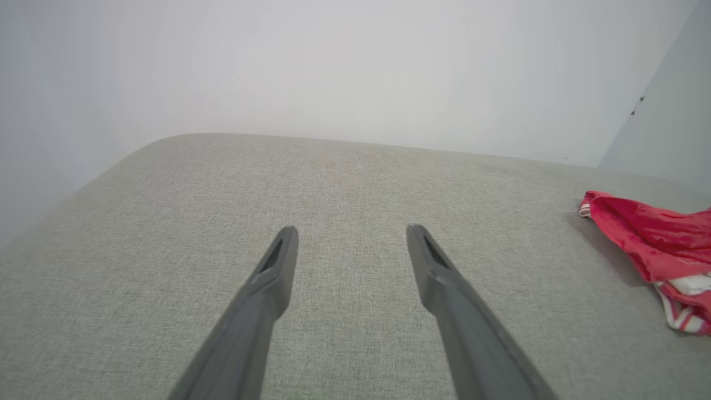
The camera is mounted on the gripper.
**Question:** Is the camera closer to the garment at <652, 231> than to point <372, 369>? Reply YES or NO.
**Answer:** NO

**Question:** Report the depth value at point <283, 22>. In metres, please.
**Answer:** Around 0.532 m

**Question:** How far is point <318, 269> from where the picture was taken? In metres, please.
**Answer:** Around 0.232 m

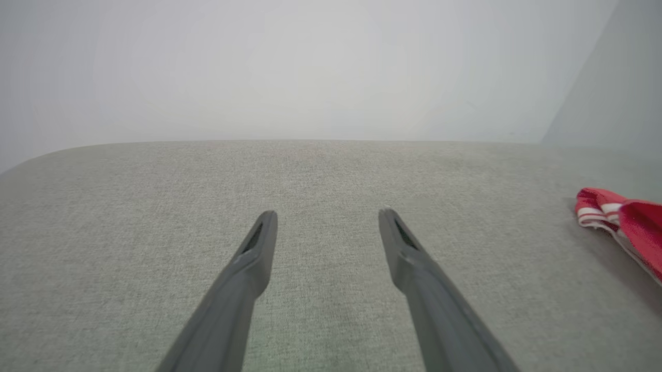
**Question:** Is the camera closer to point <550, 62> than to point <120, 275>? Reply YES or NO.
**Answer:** NO

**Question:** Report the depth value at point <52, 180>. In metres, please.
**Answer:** Around 0.259 m

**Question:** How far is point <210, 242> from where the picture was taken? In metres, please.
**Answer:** Around 0.191 m

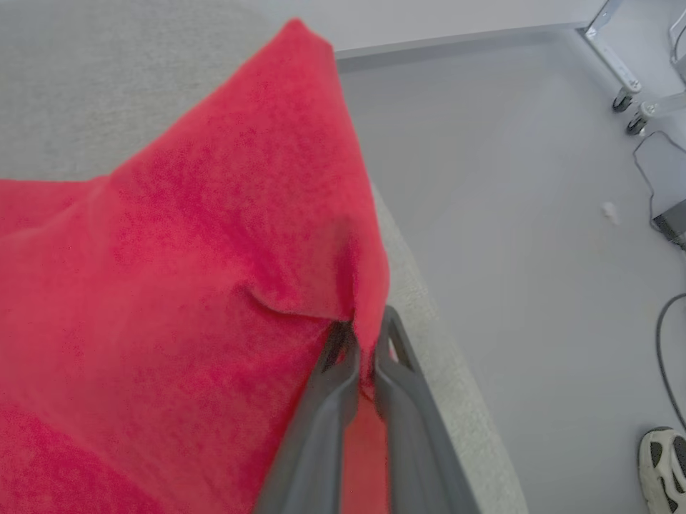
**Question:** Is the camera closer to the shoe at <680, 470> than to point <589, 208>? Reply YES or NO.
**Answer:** YES

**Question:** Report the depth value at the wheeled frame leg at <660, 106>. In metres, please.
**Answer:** Around 0.745 m

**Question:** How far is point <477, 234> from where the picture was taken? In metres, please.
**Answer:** Around 0.621 m

